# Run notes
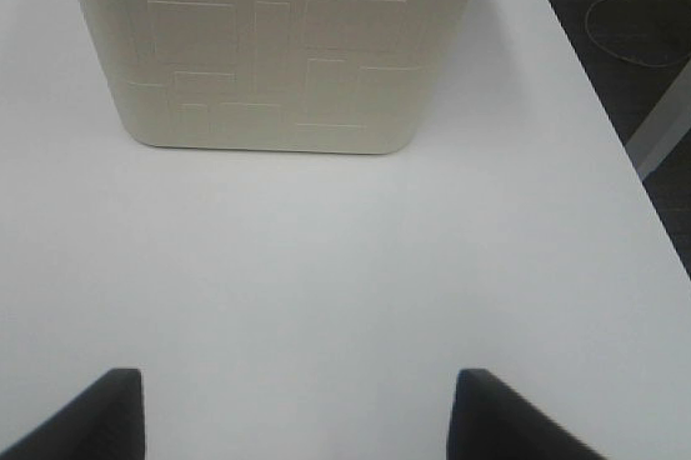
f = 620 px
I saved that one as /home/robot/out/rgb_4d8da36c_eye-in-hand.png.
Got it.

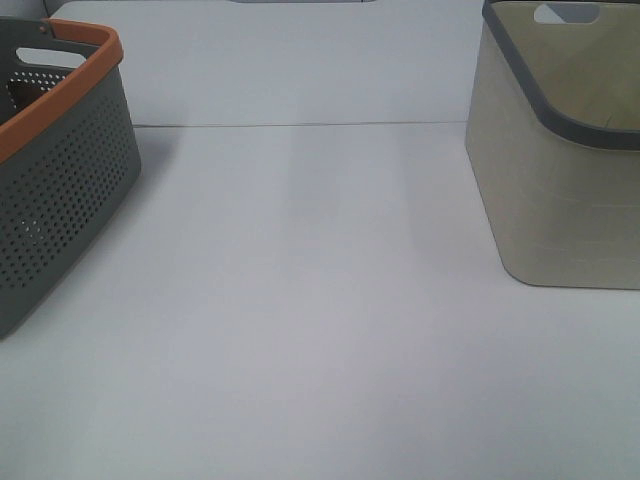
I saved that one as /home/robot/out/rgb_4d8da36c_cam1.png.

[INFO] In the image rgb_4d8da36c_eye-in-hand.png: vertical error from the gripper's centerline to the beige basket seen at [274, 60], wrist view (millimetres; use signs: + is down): -47
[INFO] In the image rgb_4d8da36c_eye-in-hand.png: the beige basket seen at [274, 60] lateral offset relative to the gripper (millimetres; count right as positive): -8
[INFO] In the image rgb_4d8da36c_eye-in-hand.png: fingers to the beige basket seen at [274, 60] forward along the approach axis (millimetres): 265
